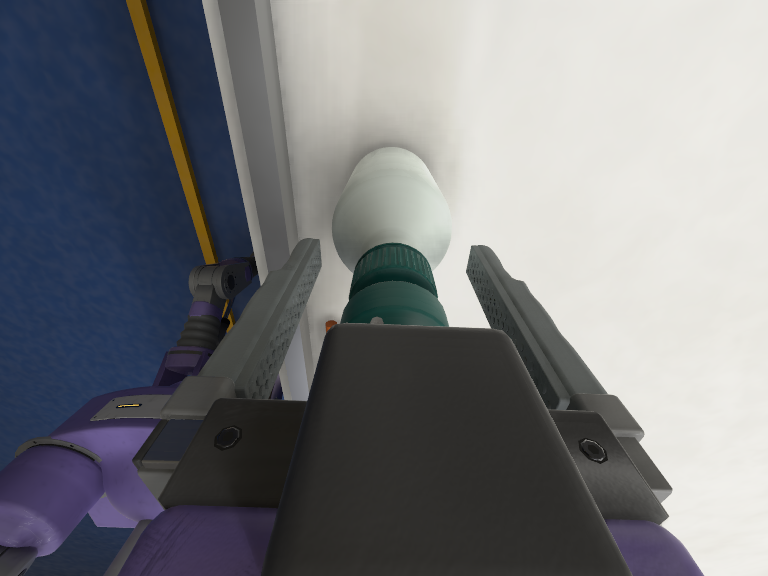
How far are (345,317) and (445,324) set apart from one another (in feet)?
0.09

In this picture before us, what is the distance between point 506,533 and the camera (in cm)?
2.7

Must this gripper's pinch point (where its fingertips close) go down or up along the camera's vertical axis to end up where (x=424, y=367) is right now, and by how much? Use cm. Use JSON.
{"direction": "down", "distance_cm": 2.9}

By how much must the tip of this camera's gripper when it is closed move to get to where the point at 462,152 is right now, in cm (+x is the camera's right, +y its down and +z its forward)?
(5.3, -8.4, 6.0)

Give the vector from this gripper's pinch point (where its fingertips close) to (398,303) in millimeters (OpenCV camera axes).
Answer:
(-2, 22, -89)

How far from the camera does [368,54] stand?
0.648 feet

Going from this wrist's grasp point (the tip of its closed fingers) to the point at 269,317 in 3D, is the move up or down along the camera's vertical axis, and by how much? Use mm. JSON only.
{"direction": "down", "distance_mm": 28}

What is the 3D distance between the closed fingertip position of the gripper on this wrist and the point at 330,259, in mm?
122

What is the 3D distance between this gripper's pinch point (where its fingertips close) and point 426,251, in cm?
3.1

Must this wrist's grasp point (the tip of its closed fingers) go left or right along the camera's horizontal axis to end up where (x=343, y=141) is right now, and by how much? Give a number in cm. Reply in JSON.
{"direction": "left", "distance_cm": 3.6}

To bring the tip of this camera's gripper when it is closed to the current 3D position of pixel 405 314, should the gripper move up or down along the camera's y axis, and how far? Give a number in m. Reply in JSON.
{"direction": "down", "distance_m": 0.025}

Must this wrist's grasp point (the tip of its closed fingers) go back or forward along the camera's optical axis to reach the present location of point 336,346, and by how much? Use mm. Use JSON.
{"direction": "back", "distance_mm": 122}

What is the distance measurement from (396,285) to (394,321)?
0.044 ft

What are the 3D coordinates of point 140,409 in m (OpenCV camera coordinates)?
(-0.429, 0.214, 0.534)

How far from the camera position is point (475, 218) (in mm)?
254

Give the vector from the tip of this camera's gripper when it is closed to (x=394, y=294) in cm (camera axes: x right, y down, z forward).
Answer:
(-0.3, 2.0, -8.5)

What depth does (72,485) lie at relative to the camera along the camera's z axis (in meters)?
0.49

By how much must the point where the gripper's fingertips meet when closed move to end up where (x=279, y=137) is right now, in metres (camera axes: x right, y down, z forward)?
(-0.078, -0.086, 0.042)

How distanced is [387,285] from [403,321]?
14mm

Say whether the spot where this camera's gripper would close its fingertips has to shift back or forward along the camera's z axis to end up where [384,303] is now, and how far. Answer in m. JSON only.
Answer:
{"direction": "back", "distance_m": 0.088}
